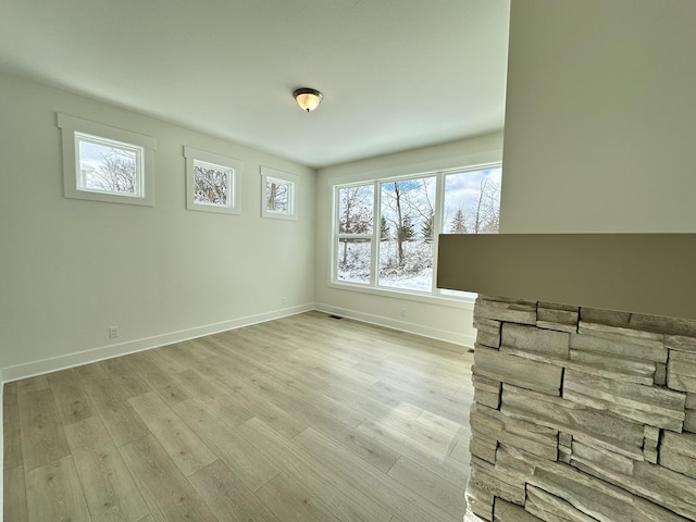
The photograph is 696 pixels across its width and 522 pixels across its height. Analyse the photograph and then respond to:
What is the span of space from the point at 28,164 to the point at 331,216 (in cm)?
355

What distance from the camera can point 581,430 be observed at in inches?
28.7

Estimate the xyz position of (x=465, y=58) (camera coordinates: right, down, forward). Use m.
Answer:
(0.86, -1.49, 1.92)

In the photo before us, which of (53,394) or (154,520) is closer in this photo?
(154,520)

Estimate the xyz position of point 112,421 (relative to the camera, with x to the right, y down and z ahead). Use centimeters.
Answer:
(-165, 113, 184)

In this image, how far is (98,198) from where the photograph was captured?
8.83ft

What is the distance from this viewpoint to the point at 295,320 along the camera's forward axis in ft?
14.4

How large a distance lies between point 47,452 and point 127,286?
1752mm

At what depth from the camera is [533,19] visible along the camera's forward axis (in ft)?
2.85

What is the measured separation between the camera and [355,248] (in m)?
4.63

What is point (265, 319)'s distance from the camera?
4.32 metres

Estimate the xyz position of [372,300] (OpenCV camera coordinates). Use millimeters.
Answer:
(405, 656, 4340)

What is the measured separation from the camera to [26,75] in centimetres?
225

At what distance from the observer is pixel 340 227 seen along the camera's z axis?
4840 millimetres

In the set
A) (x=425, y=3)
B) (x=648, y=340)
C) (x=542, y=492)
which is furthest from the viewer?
(x=425, y=3)

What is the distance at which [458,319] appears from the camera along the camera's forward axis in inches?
135

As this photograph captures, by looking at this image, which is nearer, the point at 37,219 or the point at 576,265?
the point at 576,265

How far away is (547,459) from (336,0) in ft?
7.52

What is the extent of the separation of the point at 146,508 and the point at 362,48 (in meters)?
2.95

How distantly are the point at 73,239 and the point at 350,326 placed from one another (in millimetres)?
3383

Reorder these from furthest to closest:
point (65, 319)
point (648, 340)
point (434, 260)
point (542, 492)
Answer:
point (434, 260) → point (65, 319) → point (542, 492) → point (648, 340)

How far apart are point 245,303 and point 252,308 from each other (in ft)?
0.52
